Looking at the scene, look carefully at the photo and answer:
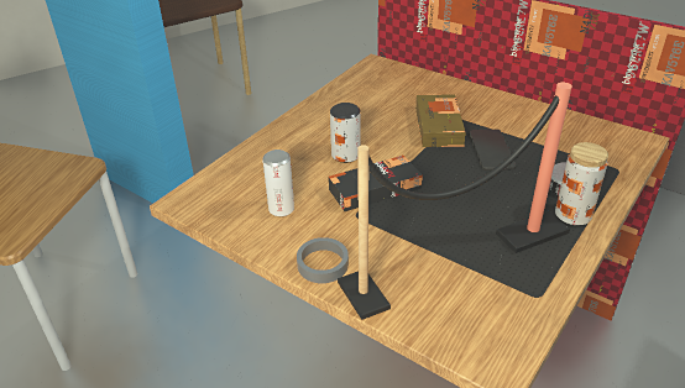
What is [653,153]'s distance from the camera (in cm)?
141.3

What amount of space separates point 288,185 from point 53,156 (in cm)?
97.1

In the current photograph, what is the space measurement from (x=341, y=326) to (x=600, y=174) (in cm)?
98.2

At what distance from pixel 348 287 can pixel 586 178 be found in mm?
473

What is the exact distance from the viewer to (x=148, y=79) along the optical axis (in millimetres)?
1964

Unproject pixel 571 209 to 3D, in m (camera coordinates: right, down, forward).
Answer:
(0.430, 0.029, 1.208)

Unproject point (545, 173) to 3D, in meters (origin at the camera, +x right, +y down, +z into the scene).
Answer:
(0.352, -0.036, 1.113)

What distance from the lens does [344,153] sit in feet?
4.559

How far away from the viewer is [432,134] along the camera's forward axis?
1428mm

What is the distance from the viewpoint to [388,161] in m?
1.347

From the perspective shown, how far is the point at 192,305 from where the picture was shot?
197.5 cm

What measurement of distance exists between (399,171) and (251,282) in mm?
907

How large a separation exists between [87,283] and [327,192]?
1.132 metres

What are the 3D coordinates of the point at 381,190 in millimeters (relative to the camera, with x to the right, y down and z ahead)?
(78, -7, 1285)

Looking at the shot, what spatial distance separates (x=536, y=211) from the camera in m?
1.169

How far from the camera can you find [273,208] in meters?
1.253

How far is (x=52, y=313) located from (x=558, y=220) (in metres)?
1.551

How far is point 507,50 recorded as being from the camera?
5.366 feet
